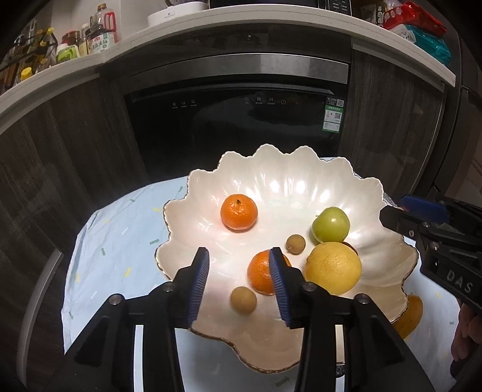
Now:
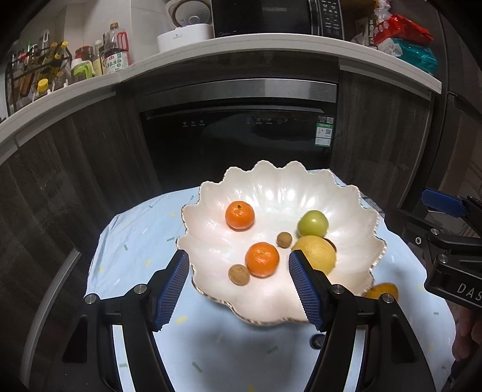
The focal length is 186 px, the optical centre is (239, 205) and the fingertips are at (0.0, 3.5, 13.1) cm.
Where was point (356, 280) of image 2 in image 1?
[386, 297]
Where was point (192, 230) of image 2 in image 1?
[178, 234]
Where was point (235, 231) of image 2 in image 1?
[233, 232]
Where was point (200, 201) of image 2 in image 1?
[188, 195]
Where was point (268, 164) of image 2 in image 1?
[272, 149]
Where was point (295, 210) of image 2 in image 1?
[305, 206]
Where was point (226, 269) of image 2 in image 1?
[224, 287]
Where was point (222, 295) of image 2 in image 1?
[218, 327]
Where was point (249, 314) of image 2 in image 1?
[257, 358]
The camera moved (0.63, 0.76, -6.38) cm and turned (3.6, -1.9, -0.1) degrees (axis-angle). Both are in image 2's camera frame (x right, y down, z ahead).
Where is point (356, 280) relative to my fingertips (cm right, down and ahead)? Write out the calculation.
Same point in image 1: (386, 297)
Lens distortion: too large to triangulate
Depth ≈ 17.4 cm
Right of the camera ≈ 13.8 cm
Down from the camera ≈ 8.9 cm
Offset = (right, down, depth) - fingertips = (13.8, 8.9, 17.4) - (0.0, 3.5, 13.1) = (13.8, 5.4, 4.3) cm
Is that point where the fingertips would close? no
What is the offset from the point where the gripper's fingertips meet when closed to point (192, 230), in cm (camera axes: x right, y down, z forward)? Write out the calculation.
Same point in image 1: (178, 234)
Lens distortion: small
With the camera's turn undone = (178, 234) rotated by (-3.6, 1.9, 0.1) degrees = (184, 246)
Parallax in y = 246 - 230 = 16 px
Pixels from centre = 246 - 205 = 41 px
Depth = (focal length × move down - pixels from centre × move ahead) / parallax = (186 × 0.76 - 41 × (-6.38)) / 16 = (141.36 - (-261.58)) / 16 = 402.94 / 16 = 25.2 cm
Right of the camera ≈ -6.5 cm
Down from the camera ≈ 3.6 cm
Offset = (right, down, depth) - fingertips = (-6.5, 3.6, 25.2) - (0.0, 3.5, 13.1) = (-6.5, 0.1, 12.1) cm
Is that point where the fingertips would close? no
